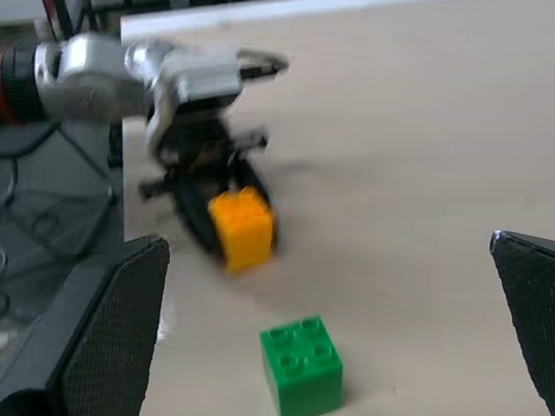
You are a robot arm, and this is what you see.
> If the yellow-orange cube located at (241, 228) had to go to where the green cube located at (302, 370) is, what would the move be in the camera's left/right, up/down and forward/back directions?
right by 3.5 cm / down by 5.8 cm / back by 7.9 cm
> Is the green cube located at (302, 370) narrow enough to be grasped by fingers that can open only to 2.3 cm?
no
